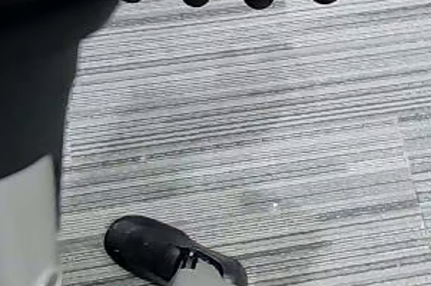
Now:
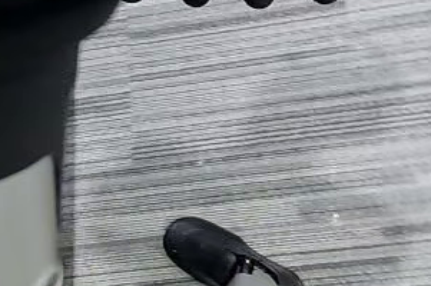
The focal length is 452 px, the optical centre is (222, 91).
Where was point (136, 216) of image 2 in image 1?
[75, 215]
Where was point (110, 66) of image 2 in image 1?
hidden
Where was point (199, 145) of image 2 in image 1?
[142, 140]
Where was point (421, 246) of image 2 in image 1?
[352, 229]
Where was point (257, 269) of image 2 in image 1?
[200, 261]
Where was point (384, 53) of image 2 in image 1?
[320, 51]
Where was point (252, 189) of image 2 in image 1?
[195, 183]
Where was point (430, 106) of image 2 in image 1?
[360, 101]
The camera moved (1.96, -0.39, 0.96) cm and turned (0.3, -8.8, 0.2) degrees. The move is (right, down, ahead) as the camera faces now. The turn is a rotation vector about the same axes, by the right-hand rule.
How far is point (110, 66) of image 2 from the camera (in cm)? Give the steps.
In image 1: hidden, so can't triangulate
Depth by eye ≈ 67.3 cm
